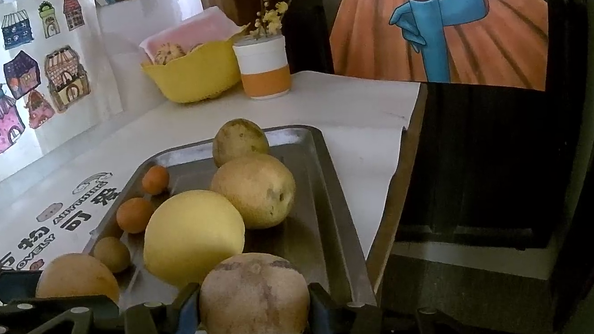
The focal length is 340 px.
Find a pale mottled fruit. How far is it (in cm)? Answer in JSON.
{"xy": [254, 304], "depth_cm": 11.6}
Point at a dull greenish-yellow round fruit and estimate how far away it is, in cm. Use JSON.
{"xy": [239, 137], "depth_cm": 28.0}
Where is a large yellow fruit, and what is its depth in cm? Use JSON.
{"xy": [197, 230], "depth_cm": 17.8}
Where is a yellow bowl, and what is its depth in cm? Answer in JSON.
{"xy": [206, 72], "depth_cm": 51.2}
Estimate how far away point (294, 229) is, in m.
0.225
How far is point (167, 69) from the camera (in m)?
0.499
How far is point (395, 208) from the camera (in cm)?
24.1
